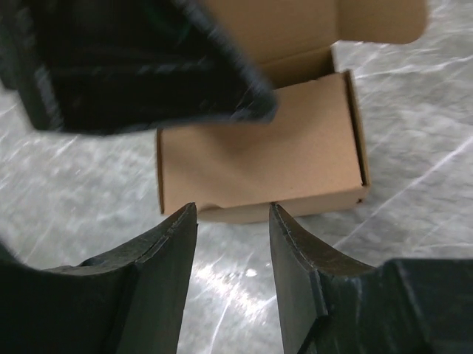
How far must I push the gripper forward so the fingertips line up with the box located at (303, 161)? 1.7 cm.
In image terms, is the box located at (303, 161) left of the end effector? Nope.
